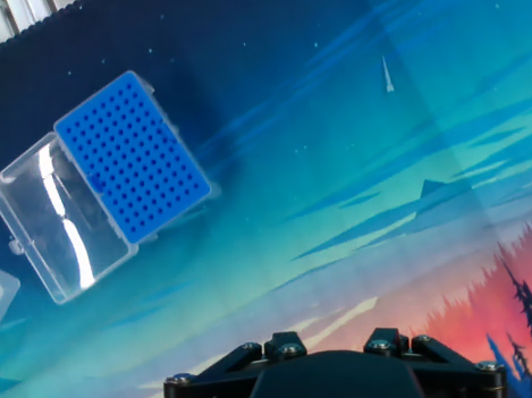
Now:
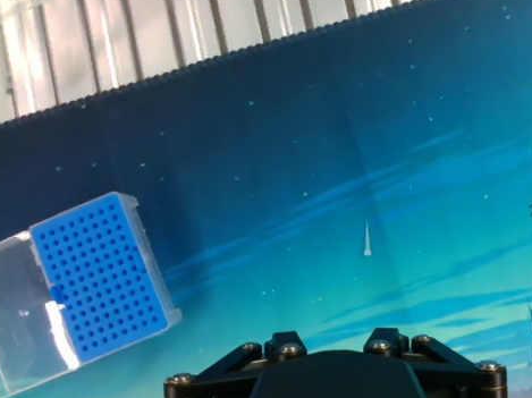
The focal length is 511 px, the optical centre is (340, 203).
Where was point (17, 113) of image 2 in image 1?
[17, 30]
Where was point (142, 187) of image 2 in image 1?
[154, 71]
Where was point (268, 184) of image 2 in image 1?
[277, 42]
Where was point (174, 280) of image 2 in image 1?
[204, 157]
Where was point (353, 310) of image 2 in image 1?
[387, 148]
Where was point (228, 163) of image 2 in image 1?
[234, 31]
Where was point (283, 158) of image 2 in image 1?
[286, 13]
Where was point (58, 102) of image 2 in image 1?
[55, 9]
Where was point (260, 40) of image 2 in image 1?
out of view
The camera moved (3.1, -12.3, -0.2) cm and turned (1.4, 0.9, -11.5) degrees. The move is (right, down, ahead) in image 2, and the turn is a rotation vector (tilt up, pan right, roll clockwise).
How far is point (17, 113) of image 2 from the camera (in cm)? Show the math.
Same point in image 1: (17, 30)
Lens distortion: small
Without the rotation = (17, 30) rotated by (-1.4, -0.9, 11.5) degrees = (49, -19)
Parallax in y = -19 - 113 = -132 px
Pixels from centre = -19 - 203 = -222 px
Depth = (focal length × move down - pixels from centre × move ahead) / parallax = (511 × (-12.3) - (-222) × (-0.2)) / (-132) = (-6285.3 - 44.4) / (-132) = -6329.7 / (-132) = 48.0 cm
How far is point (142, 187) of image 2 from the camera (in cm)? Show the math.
Same point in image 1: (154, 71)
Lens distortion: small
Without the rotation = (154, 71) rotated by (-1.4, -0.9, 11.5) degrees = (175, 48)
Parallax in y = 48 - 187 = -139 px
Pixels from centre = 48 - 203 = -155 px
Depth = (focal length × move down - pixels from centre × move ahead) / parallax = (511 × (-12.3) - (-155) × (-0.2)) / (-139) = (-6285.3 - 31) / (-139) = -6316.3 / (-139) = 45.4 cm
